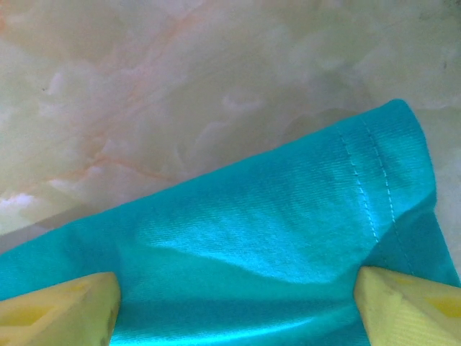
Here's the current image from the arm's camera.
<question>Which way, up or down in the wrist camera picture, should the jaws move so they point straight at the cloth @ (247,254)?</question>
<answer>up</answer>
